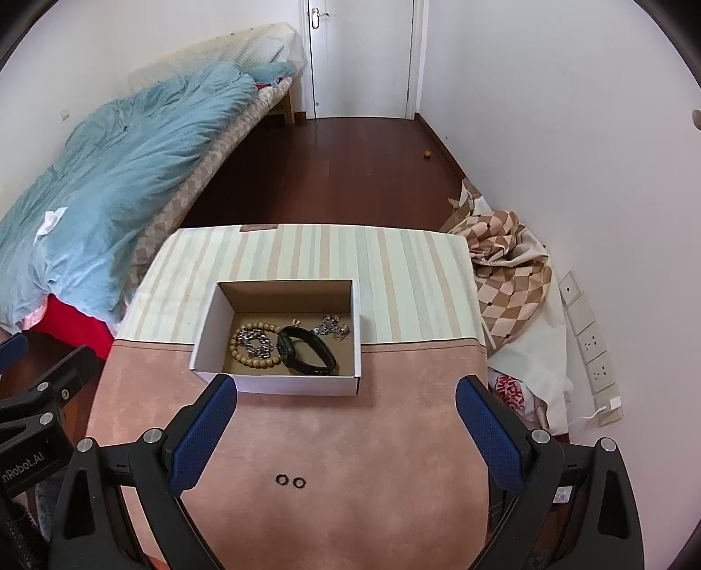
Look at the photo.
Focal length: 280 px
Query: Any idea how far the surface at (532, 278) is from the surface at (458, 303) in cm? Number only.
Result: 44.5
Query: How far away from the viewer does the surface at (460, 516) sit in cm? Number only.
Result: 21.0
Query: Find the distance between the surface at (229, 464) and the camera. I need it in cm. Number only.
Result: 24.7
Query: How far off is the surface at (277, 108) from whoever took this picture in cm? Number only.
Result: 196.5
